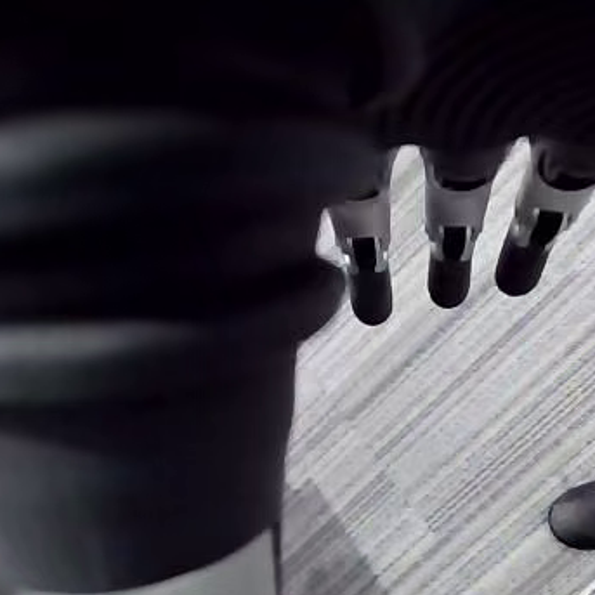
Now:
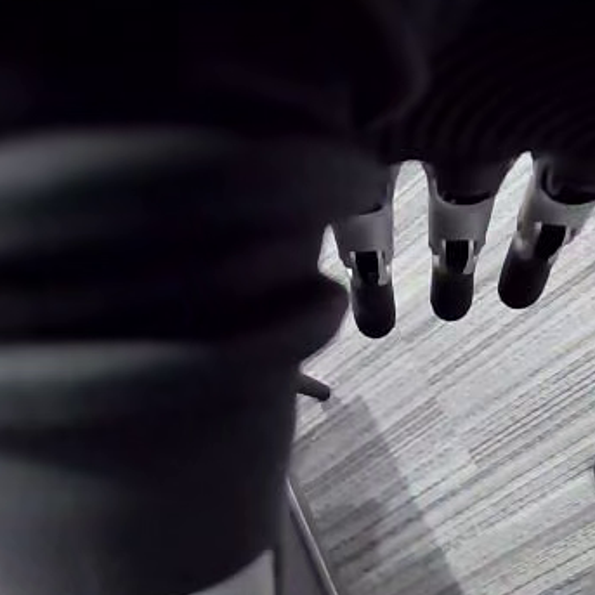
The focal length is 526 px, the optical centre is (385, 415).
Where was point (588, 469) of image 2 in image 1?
[543, 522]
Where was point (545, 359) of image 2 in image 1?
[485, 420]
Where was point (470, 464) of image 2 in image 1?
[429, 533]
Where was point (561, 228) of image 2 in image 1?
moved
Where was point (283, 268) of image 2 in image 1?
on the gripper
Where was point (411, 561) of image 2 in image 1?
out of view
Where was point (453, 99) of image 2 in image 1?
on the gripper
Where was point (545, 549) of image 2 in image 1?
out of view
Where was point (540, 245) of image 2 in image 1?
moved
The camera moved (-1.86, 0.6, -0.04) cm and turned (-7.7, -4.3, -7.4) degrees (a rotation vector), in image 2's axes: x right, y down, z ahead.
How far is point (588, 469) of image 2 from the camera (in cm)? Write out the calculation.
In image 1: (543, 522)
Lens distortion: small
With the camera's turn undone = (543, 522) rotated by (7.7, 4.3, 7.4) degrees = (572, 474)
Parallax in x = 572 - 588 = -16 px
Pixels from centre = 572 - 385 = 187 px
Depth = (focal length * move right - pixels from centre * move ahead) / parallax = (526 * (-1.86) - 187 * (-0.04)) / (-16) = (-978.36 - (-7.48)) / (-16) = -970.88 / (-16) = 60.7 cm
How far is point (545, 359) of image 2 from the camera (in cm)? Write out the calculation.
In image 1: (485, 420)
Lens distortion: small
With the camera's turn undone = (485, 420) rotated by (7.7, 4.3, 7.4) degrees = (530, 364)
Parallax in x = 530 - 545 = -15 px
Pixels from centre = 530 - 385 = 145 px
Depth = (focal length * move right - pixels from centre * move ahead) / parallax = (526 * (-1.86) - 145 * (-0.04)) / (-15) = (-978.36 - (-5.8)) / (-15) = -972.56 / (-15) = 64.8 cm
